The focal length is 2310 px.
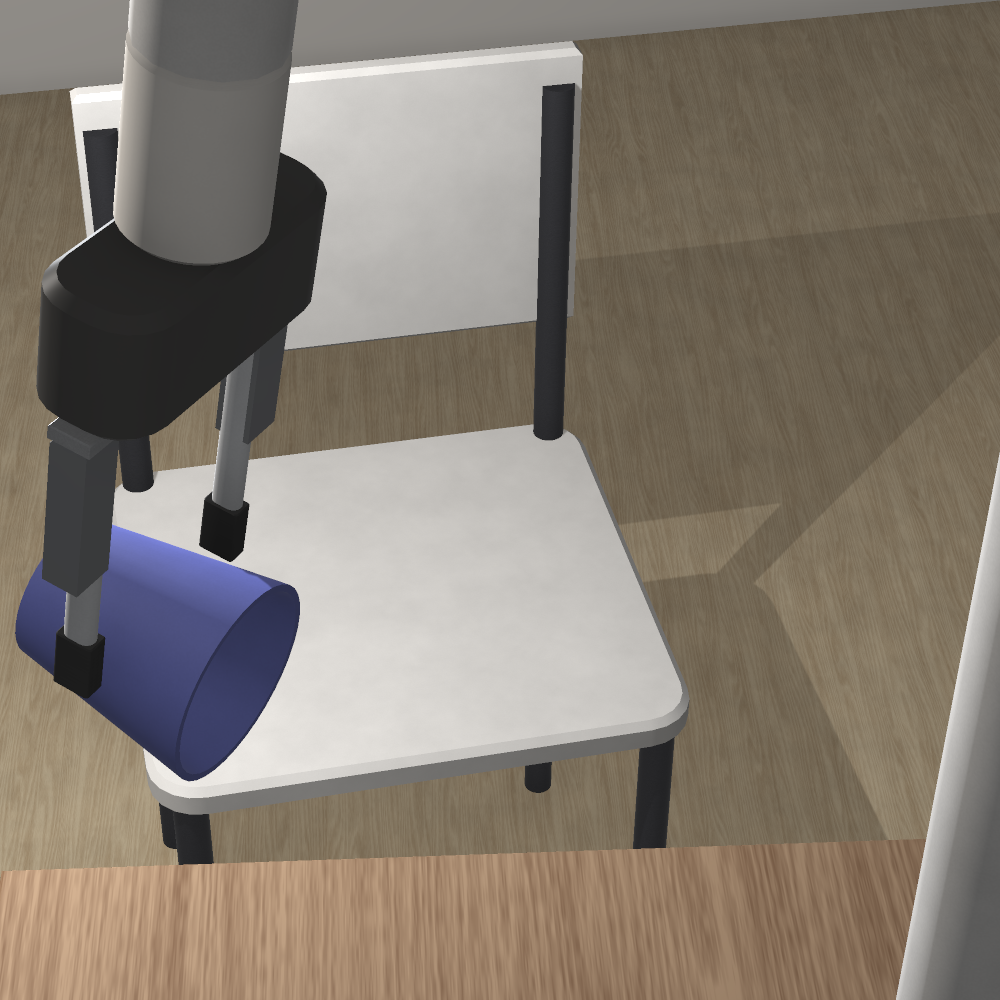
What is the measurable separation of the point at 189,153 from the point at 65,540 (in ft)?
0.478

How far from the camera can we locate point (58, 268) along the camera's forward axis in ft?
2.371

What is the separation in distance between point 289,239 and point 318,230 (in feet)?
0.071

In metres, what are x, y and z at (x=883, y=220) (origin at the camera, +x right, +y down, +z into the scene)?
(0.555, -0.404, 3.337)

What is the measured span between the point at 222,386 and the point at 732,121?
280.7 cm

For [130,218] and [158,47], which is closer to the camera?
[158,47]

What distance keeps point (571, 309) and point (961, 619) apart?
2.636ft

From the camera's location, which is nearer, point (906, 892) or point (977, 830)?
point (977, 830)

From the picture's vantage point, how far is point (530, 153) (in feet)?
6.425

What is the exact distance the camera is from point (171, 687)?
32.66 inches

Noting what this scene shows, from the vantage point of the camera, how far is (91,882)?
115.1 cm

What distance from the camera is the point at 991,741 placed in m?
0.676

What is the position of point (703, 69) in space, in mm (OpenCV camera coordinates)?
(326, -690, 3698)

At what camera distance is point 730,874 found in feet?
3.806

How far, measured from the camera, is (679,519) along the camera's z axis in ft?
9.135

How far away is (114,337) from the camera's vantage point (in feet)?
2.333

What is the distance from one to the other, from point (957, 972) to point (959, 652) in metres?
1.903

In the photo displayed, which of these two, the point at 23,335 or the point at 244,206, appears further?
the point at 23,335

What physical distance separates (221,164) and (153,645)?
0.670ft

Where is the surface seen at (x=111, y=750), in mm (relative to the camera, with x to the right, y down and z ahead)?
(-415, 267, 2462)

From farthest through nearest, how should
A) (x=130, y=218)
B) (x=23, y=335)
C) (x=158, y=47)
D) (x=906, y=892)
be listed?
(x=23, y=335) > (x=906, y=892) > (x=130, y=218) > (x=158, y=47)

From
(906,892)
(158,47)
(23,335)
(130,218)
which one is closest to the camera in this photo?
(158,47)

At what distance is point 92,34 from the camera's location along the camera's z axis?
357.9 centimetres
